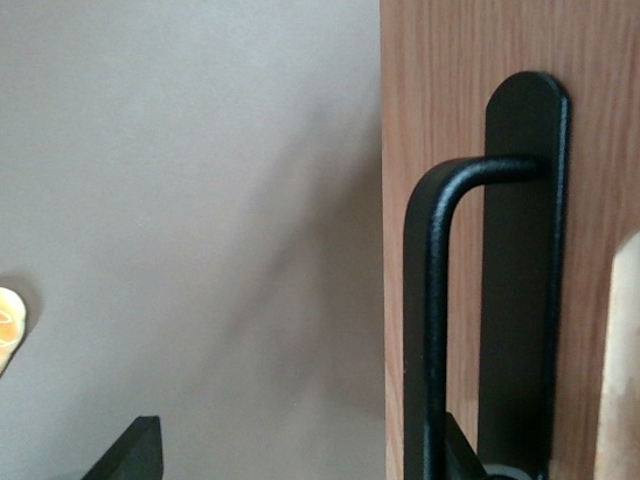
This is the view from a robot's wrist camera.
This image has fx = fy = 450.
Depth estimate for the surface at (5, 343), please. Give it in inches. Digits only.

11.9

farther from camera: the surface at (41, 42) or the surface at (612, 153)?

surface at (41, 42)

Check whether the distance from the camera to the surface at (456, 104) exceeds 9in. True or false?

false

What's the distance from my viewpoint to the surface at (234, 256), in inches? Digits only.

14.2

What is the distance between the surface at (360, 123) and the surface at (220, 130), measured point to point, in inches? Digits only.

4.5

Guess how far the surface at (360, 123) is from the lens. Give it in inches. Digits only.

14.8

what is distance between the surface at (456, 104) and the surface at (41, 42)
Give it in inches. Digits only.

11.3

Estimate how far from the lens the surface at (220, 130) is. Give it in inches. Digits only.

13.6

